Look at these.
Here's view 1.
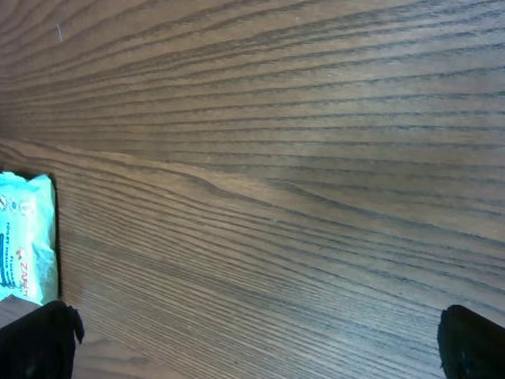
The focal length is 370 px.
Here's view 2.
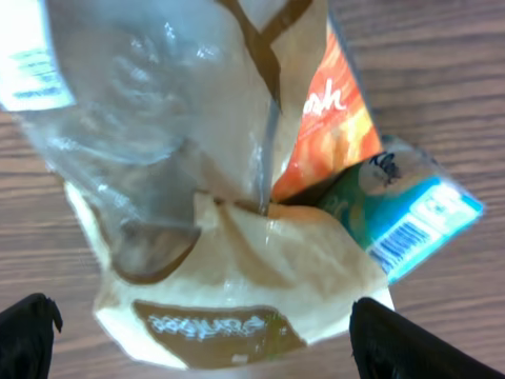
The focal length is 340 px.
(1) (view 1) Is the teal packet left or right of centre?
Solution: Left
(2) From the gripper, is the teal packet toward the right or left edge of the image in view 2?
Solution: Right
